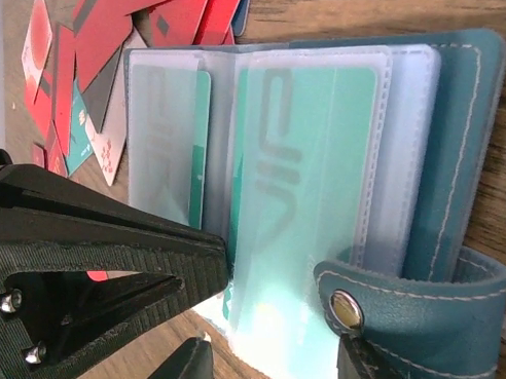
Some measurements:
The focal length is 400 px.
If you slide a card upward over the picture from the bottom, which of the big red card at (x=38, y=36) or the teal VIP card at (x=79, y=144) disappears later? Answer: the big red card
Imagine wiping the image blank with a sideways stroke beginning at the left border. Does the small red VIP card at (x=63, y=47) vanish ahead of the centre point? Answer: yes
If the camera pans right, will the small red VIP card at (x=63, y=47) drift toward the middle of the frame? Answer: no
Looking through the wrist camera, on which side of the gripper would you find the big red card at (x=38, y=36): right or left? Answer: left
